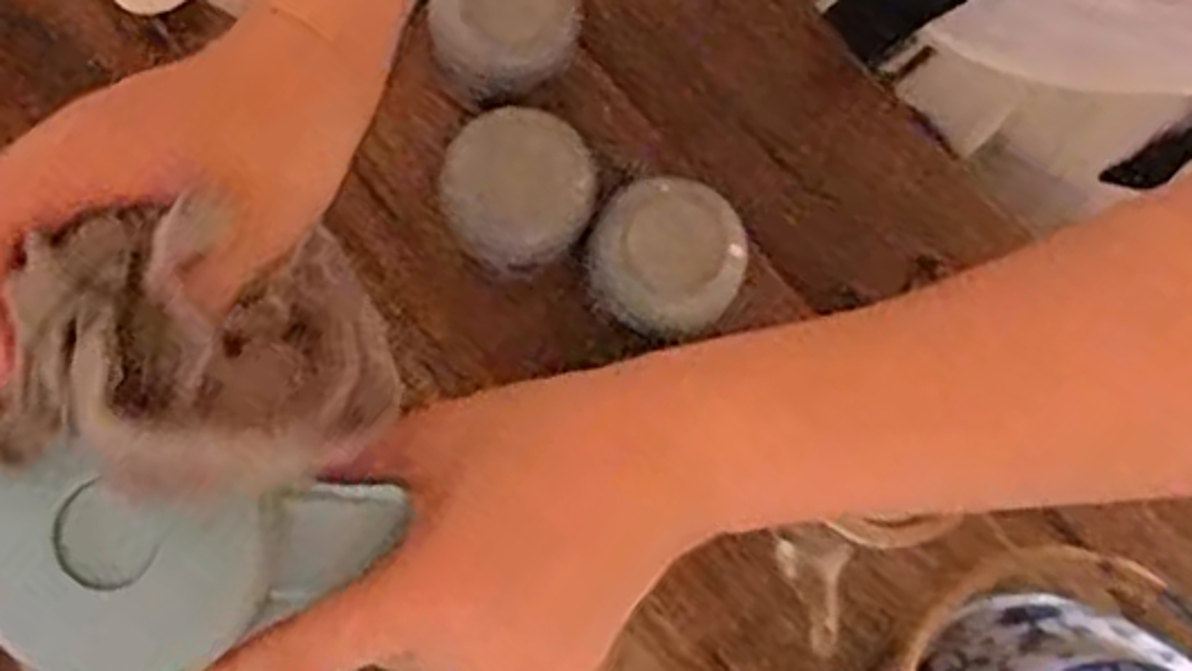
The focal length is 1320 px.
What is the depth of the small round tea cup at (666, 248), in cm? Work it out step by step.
Endpoints: (668, 175), (668, 342)
Actual span: about 6.7 cm
Span in pixels = 342 - 175 = 167 px
Depth = focal length * actual span / span in pixels = 1320 * 6.7 / 167 = 53.0 cm
